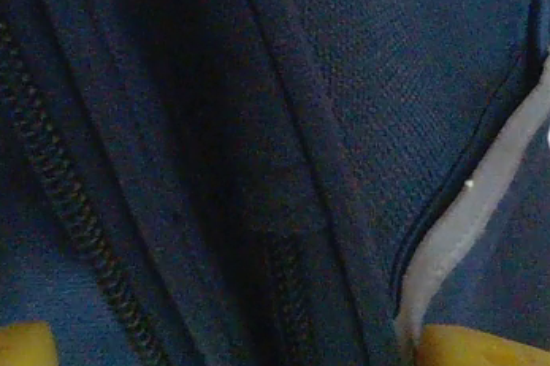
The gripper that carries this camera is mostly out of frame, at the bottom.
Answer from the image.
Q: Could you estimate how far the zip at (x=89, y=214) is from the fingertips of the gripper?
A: around 37 millimeters
